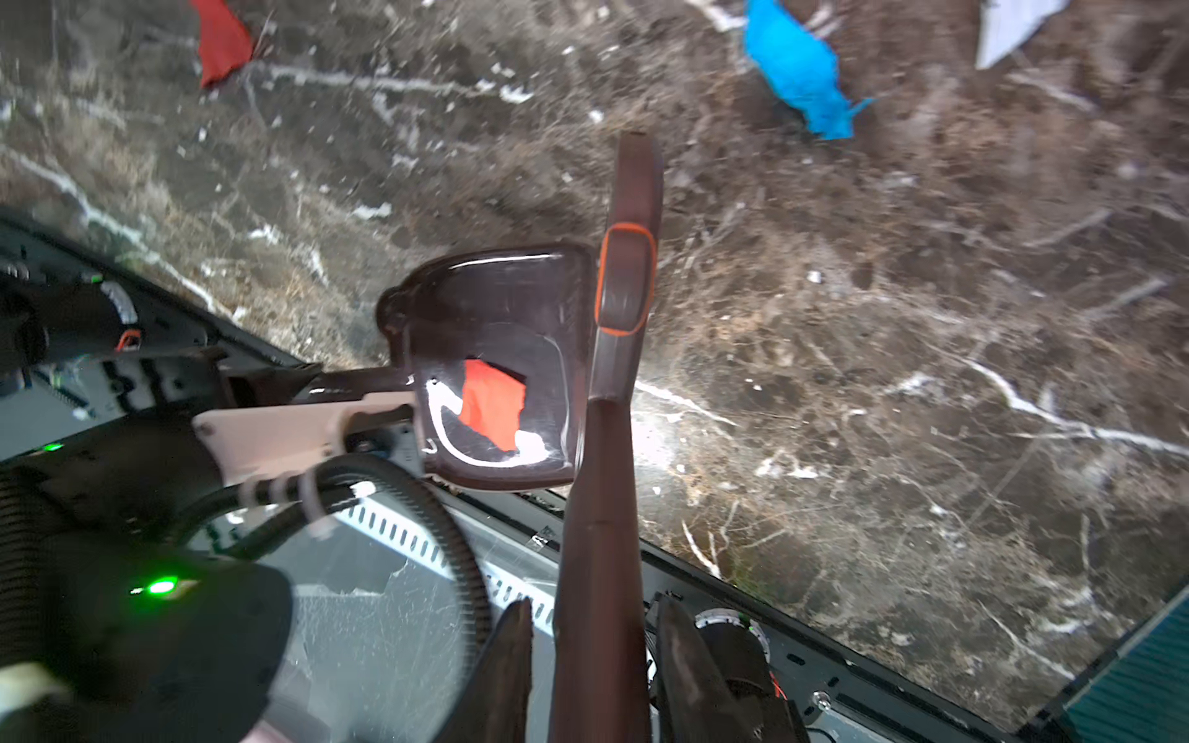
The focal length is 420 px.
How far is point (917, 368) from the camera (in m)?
0.283
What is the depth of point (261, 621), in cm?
13.5
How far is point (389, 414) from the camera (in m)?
0.201
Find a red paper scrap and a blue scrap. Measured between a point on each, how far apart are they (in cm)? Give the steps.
Red paper scrap: at (493, 393), depth ≈ 28.5 cm
Blue scrap: at (794, 57), depth ≈ 24.5 cm
Gap in the image plane ≈ 26.3 cm
Depth gap = 28.5 - 24.5 = 4.0 cm
Straight-line distance = √(gap in the image plane² + depth gap²) = √(26.3² + 4.0²) = 26.6 cm
